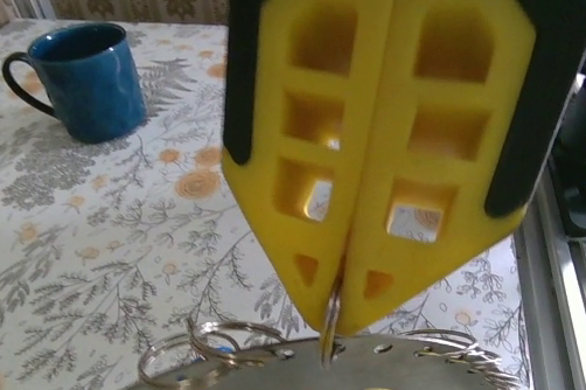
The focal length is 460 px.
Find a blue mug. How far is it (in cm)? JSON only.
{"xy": [84, 65], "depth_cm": 38.7}
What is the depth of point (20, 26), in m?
0.690
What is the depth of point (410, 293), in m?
0.078
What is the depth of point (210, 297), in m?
0.309
